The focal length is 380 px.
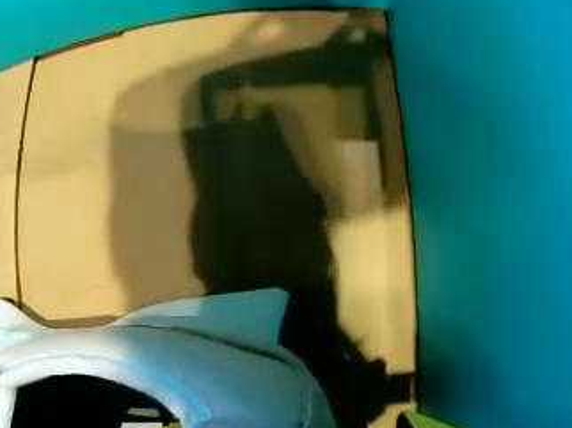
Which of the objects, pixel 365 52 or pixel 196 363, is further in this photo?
pixel 365 52

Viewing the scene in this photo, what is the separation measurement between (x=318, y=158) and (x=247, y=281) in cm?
6.5

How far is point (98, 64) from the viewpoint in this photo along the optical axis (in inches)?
7.19

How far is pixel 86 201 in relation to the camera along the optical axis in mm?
171

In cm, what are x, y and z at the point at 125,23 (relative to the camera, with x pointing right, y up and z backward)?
(-9.0, 11.0, -17.9)

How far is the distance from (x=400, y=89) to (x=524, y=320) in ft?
0.425

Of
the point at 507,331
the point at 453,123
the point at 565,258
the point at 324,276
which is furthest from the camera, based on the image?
the point at 324,276

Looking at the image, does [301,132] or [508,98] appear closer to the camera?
[508,98]

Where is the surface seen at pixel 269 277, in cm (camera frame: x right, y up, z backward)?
(-0.8, -2.8, -16.6)

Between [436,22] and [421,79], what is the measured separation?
2.8 centimetres

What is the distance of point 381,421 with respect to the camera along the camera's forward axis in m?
0.155

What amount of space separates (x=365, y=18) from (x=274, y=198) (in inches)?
4.52

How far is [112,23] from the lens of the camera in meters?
0.177

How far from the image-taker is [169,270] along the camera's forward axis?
16.6 cm

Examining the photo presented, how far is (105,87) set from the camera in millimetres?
180

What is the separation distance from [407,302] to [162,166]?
13.3 centimetres

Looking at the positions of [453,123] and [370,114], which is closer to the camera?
[453,123]

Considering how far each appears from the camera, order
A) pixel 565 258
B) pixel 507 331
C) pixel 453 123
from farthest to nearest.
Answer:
pixel 453 123 → pixel 507 331 → pixel 565 258

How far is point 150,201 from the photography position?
0.171m

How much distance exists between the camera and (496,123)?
97 mm

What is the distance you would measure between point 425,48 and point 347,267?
0.104 metres

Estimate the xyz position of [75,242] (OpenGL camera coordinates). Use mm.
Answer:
(-106, -11, -167)

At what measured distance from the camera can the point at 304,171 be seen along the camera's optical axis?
0.568 ft
